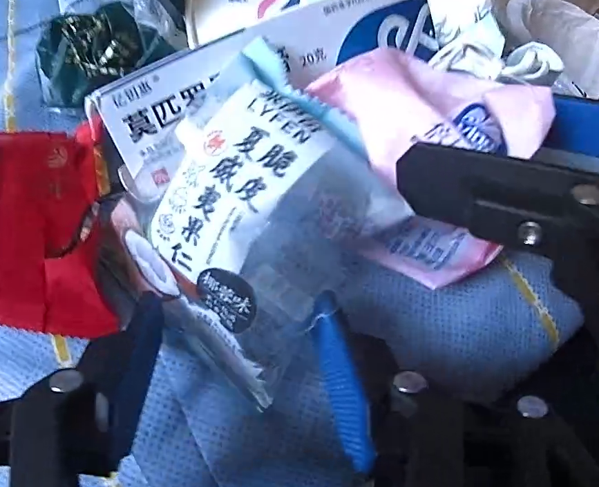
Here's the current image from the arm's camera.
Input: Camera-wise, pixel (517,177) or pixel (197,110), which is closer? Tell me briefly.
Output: Pixel (517,177).
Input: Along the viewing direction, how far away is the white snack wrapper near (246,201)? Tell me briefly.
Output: Estimated at 3.9in.
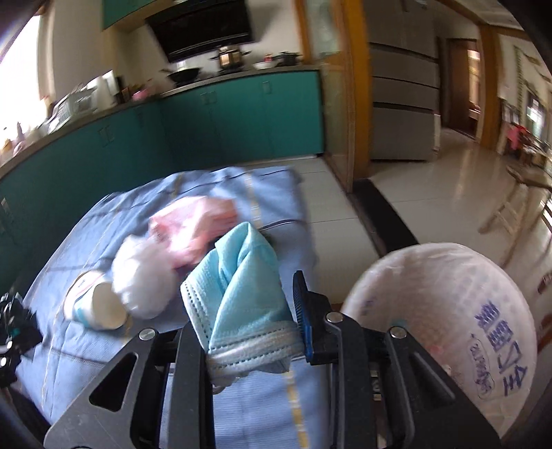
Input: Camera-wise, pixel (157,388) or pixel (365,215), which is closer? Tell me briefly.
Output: Pixel (157,388).
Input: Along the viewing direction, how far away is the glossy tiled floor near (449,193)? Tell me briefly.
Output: Estimated at 43.6in.
